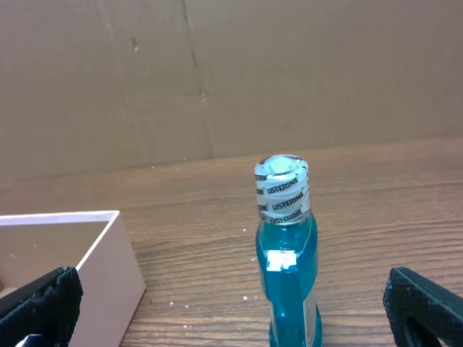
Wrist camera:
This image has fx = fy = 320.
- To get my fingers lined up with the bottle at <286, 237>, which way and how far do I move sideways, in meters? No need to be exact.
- right: 0.03 meters
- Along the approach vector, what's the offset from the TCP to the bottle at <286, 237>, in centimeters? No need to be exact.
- 8 centimeters
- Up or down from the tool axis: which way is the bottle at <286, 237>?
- down
